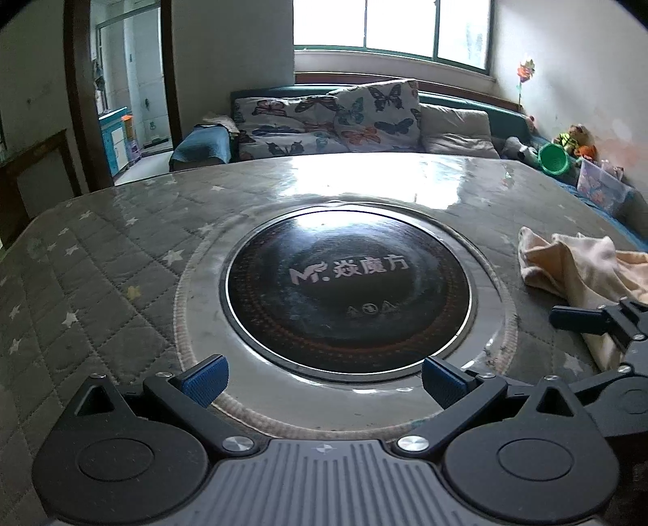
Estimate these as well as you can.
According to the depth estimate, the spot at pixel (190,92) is 150.7 centimetres from the camera.
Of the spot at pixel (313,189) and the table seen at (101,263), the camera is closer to the table seen at (101,263).
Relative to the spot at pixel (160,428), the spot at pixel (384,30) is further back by 187.0 centimetres.
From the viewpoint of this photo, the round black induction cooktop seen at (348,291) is 25.7 centimetres away.
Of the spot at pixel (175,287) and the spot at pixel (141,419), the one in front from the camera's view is the spot at pixel (141,419).
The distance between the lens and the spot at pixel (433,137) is 169.3 centimetres.
